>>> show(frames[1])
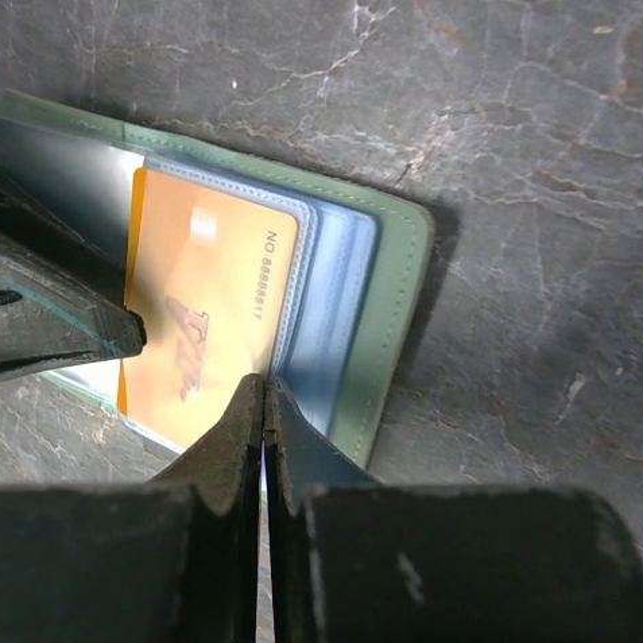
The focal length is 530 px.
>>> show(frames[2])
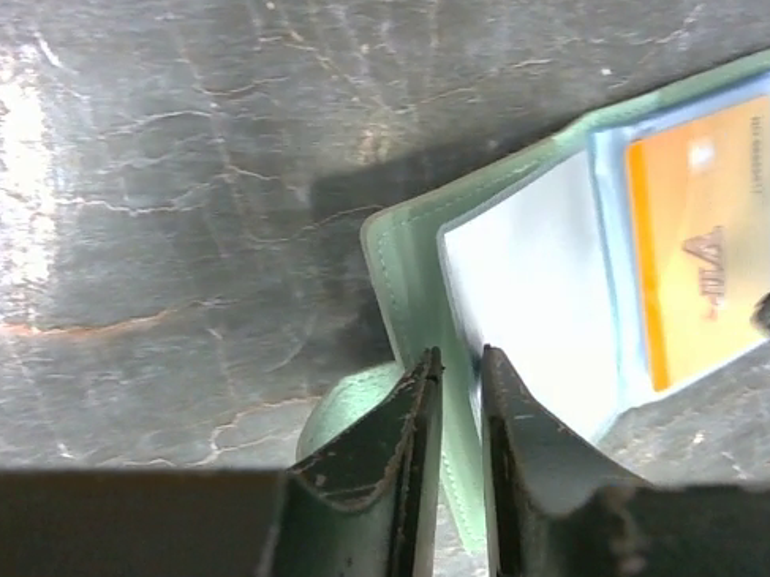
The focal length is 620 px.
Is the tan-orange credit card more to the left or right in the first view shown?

left

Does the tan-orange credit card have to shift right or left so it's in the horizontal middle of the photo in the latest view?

left

